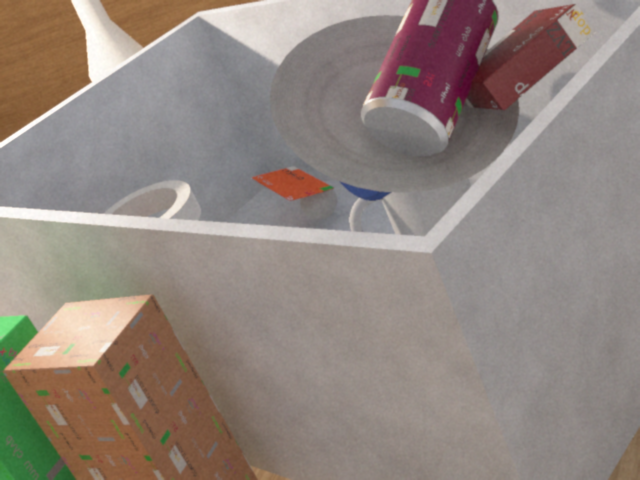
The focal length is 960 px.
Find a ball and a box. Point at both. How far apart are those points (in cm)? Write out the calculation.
Ball: pixel (319, 204), depth ≈ 100.2 cm
Box: pixel (527, 55), depth ≈ 67.0 cm
Gap across the image ≈ 17.2 cm
Depth gap = 100.2 - 67.0 = 33.2 cm
Distance = √(gap across the image² + depth gap²) = √(17.2² + 33.2²) = 37.4 cm
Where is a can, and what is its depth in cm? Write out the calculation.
Position in the image: (428, 74)
Edges: (388, 52), (470, 86)
Apparent span = √((470 - 388)² + (86 - 52)²) = 89 px
Actual span ≈ 6.3 cm
Depth = focal length × actual span / apparent span = 960 × 6.3 / 89 = 68.0 cm
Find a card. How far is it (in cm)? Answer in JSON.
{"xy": [292, 183], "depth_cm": 101.5}
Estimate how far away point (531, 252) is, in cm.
50.7
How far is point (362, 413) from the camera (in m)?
0.574
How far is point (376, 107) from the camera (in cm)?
66.6
